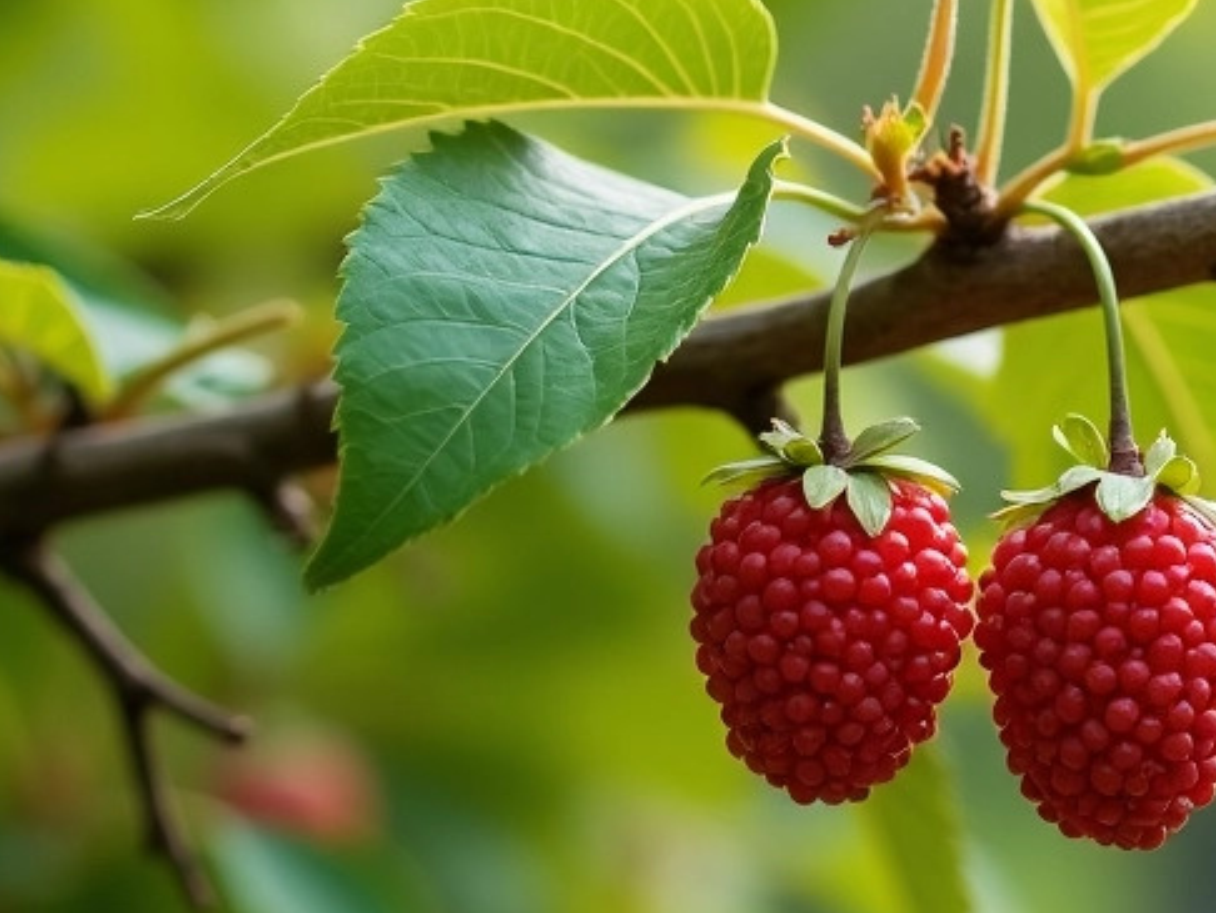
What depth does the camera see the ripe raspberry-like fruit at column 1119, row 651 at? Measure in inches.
8.1 inches

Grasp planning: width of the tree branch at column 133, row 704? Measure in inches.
0.2 inches

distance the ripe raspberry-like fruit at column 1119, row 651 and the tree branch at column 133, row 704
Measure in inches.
3.2 inches

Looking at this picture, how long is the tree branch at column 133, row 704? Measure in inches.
1.4 inches

